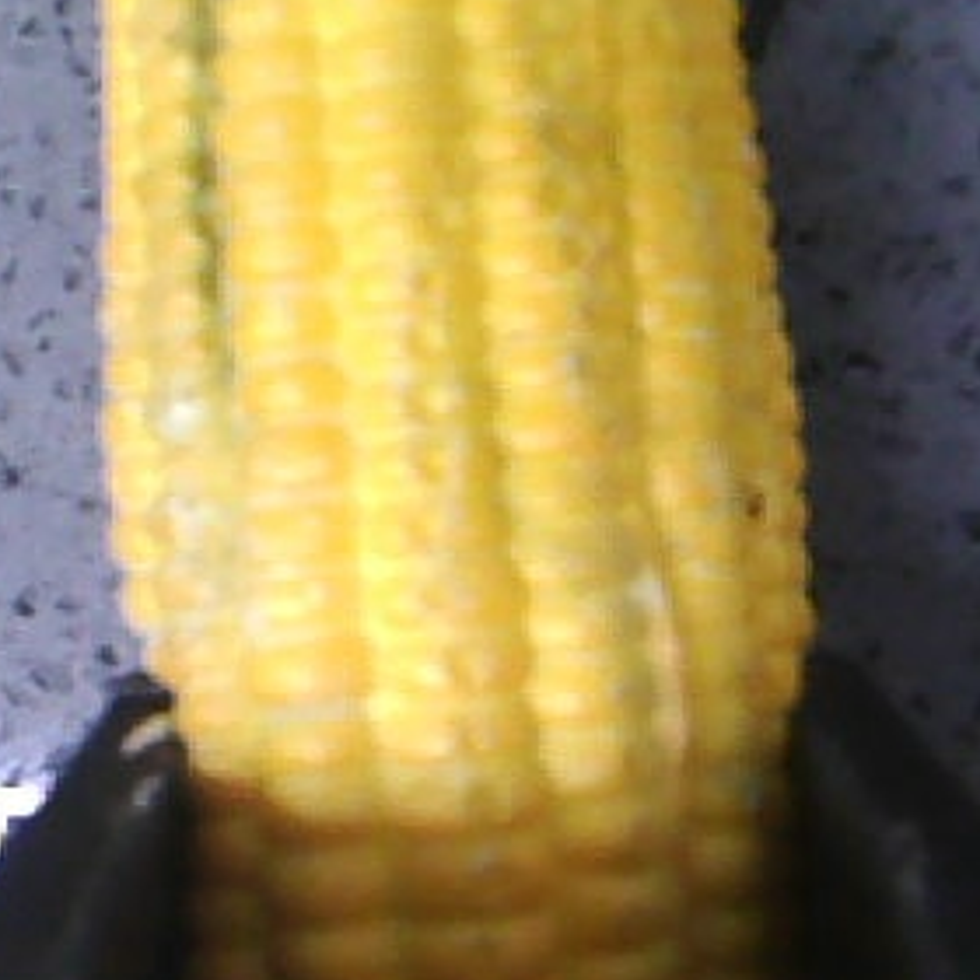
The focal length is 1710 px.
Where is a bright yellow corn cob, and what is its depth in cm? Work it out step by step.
Position in the image: (449, 411)
Edges: (105, 360), (784, 349)
Apparent size = √((784 - 105)² + (360 - 349)²) = 679 px
Actual size ≈ 4.2 cm
Depth = focal length × actual size / apparent size = 1710 × 4.2 / 679 = 10.6 cm
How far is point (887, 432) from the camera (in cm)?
14.8
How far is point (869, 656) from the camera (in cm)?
14.5
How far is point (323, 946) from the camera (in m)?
0.092
